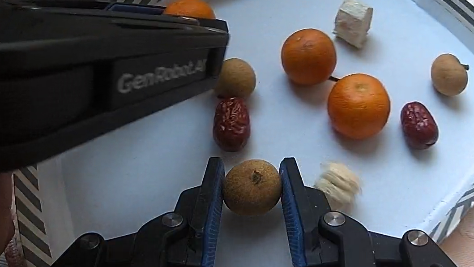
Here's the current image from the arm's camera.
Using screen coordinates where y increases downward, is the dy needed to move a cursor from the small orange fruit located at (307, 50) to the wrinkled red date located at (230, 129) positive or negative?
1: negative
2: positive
2
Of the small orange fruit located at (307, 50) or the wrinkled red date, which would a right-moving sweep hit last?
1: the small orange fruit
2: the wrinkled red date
1
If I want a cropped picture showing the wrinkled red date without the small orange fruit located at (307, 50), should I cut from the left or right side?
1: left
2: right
2
